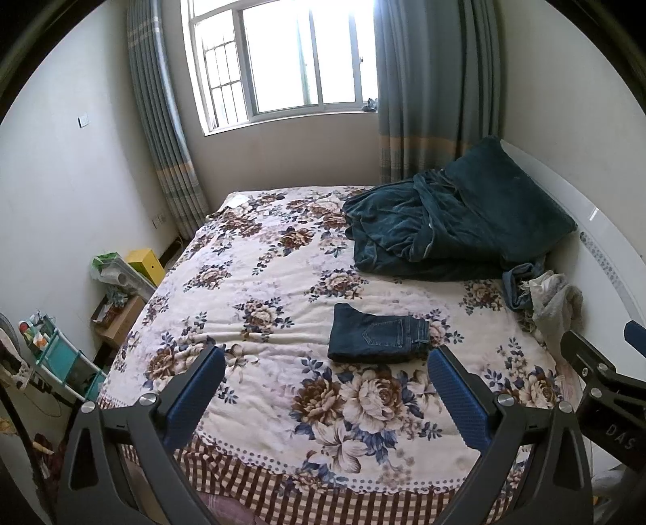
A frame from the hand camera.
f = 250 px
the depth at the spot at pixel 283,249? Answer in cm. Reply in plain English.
Estimated at 118.2 centimeters.
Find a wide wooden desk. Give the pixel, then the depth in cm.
This image doesn't seem to have a wide wooden desk in it.
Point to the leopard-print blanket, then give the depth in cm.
I don't see any leopard-print blanket in this image.
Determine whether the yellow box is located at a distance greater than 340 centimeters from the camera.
No
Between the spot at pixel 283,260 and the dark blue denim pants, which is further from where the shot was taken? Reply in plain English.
Probably the spot at pixel 283,260.
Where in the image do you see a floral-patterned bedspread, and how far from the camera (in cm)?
259,283, 102.8 centimeters
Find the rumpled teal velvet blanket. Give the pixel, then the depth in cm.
444,234, 87.9 centimeters
